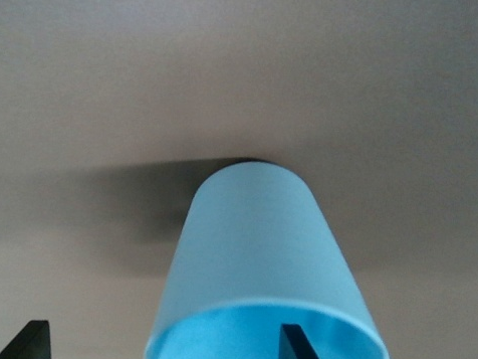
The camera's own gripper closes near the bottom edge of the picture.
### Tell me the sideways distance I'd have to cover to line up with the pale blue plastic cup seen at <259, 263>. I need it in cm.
3 cm to the right

